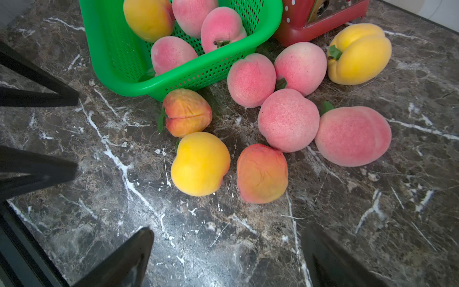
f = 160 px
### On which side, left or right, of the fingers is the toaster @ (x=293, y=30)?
For the toaster @ (x=293, y=30), it's right.

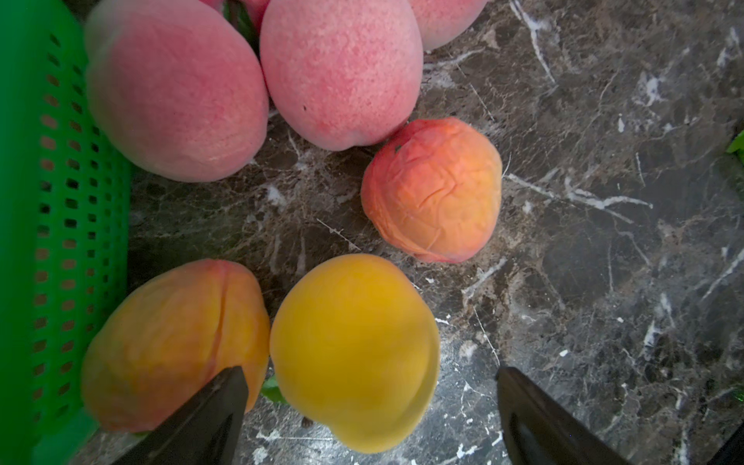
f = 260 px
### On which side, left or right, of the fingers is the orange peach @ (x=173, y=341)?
For the orange peach @ (x=173, y=341), it's left.

